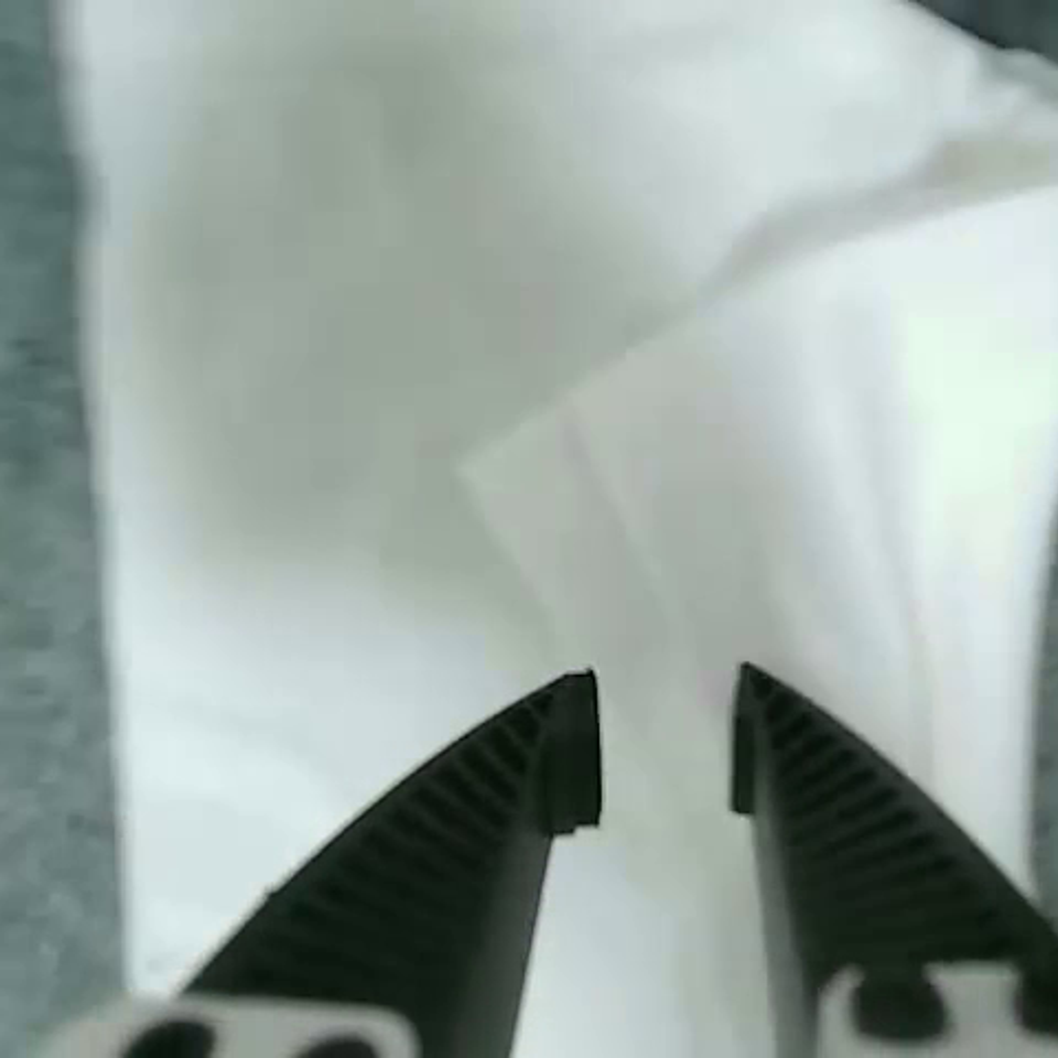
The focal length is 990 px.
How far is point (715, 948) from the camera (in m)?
0.167
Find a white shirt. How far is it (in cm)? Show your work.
Pixel: (618, 331)
Edge pixels: (102, 529), (1052, 529)
Span in the image = 1052 − 102 = 950 px
Physical span ≈ 14.8 cm
Distance = focal length × physical span / span in the image = 990 × 14.8 / 950 = 15.4 cm
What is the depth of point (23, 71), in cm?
14.5
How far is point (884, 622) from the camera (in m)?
0.140
